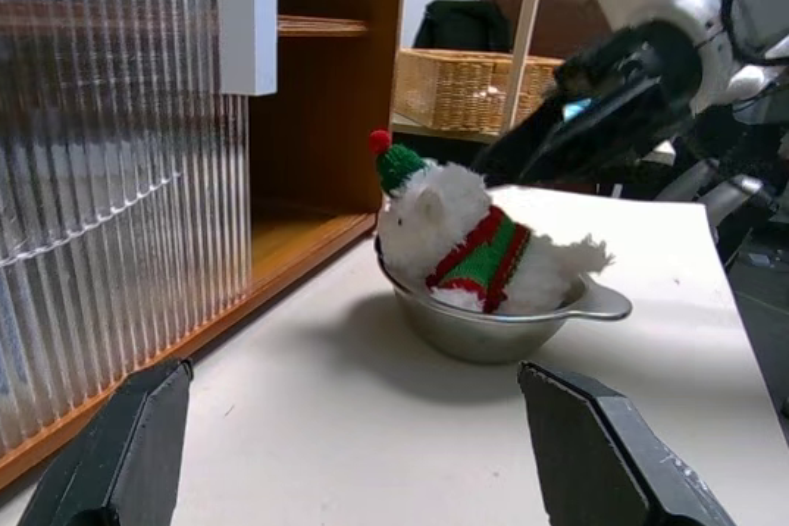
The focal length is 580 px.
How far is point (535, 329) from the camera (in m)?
0.296
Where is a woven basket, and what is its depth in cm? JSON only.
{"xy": [463, 77], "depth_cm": 101.5}
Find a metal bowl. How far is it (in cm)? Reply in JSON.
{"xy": [473, 337], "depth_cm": 30.4}
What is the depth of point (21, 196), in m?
0.195
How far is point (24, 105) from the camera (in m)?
0.189
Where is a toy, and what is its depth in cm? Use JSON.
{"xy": [451, 244], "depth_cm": 31.5}
